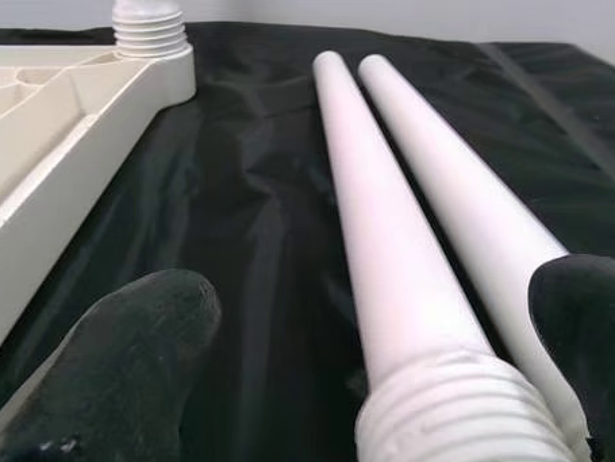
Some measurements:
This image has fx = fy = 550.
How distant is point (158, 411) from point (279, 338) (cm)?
10.0 centimeters
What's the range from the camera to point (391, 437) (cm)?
10.3 centimeters
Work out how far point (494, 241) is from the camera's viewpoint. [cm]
17.2 centimeters
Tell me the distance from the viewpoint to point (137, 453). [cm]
6.5 centimeters
